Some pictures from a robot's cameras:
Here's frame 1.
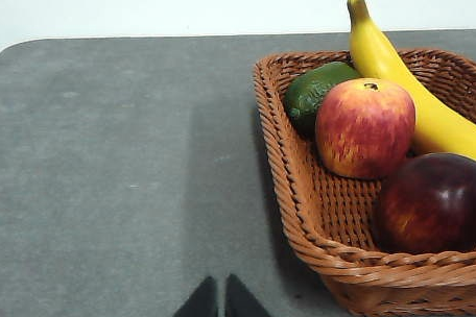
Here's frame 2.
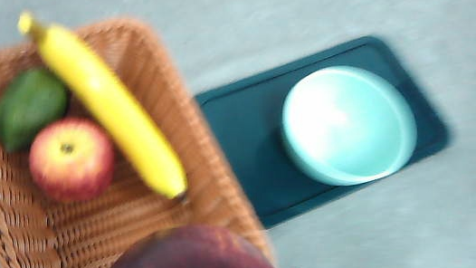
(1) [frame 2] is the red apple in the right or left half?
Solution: Left.
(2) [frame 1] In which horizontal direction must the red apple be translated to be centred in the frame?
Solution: Left.
